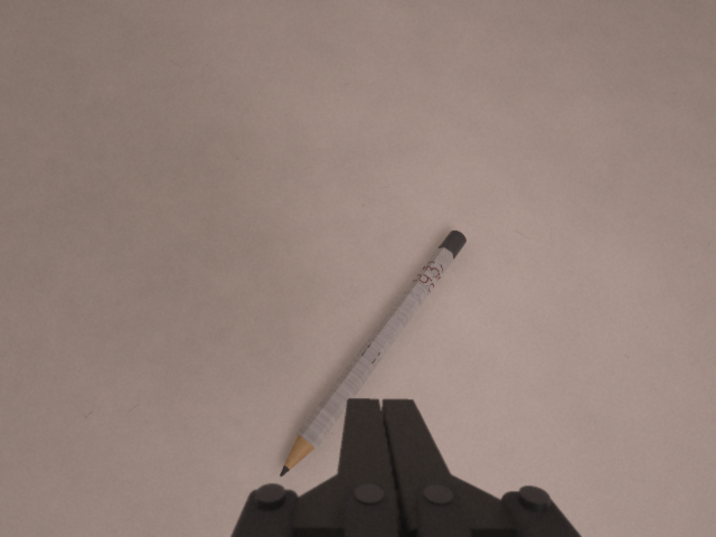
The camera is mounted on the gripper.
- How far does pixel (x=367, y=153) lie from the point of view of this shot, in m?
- Around 0.244 m
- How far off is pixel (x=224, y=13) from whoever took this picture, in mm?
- Around 277 mm
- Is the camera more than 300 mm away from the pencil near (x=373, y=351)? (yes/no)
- No
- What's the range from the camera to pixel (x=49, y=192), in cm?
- Around 20.4 cm
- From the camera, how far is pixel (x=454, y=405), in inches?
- Around 7.4 in
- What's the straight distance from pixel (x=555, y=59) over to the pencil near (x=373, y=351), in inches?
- Around 10.0 in
